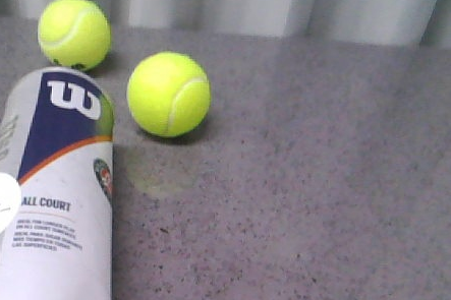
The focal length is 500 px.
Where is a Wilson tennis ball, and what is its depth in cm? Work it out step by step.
Location: (167, 95)
Opposite edges: (168, 52), (168, 136)
Size in pixels = 136 − 52 = 84 px
Actual size ≈ 6.4 cm
Depth = focal length × actual size ÷ size in pixels = 500 × 6.4 ÷ 84 = 38.1 cm
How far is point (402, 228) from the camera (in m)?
0.36
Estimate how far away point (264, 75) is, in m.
0.53
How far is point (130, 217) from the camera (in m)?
0.34
